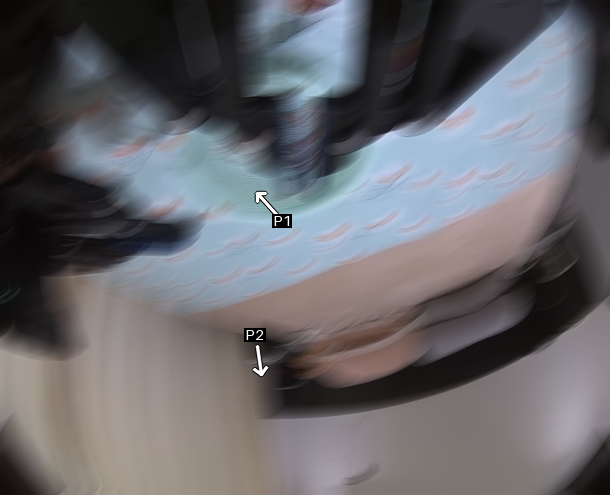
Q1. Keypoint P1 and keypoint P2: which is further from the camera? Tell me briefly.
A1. Keypoint P2 lies farther out.

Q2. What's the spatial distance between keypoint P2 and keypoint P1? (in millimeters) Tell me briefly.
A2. About 1831 millimeters, straight-line.

